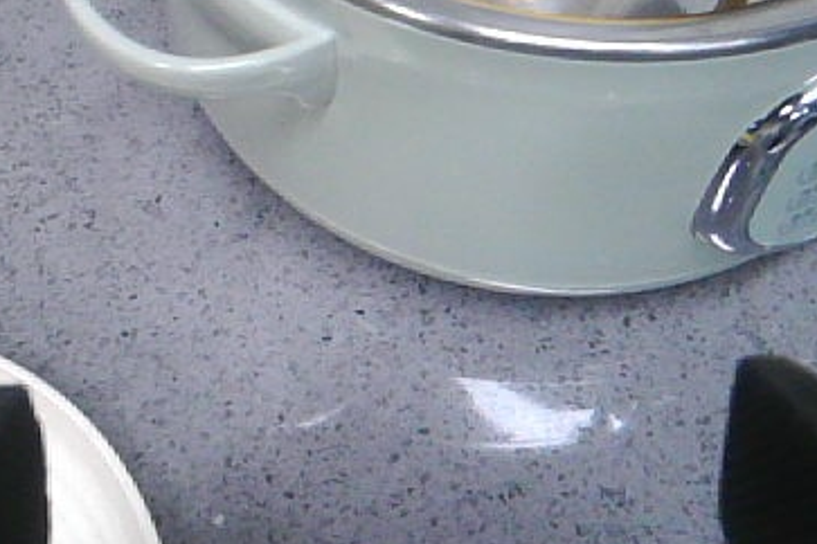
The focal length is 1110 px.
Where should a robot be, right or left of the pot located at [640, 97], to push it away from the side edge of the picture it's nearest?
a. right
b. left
a.
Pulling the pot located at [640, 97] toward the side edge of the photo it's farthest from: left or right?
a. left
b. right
a.
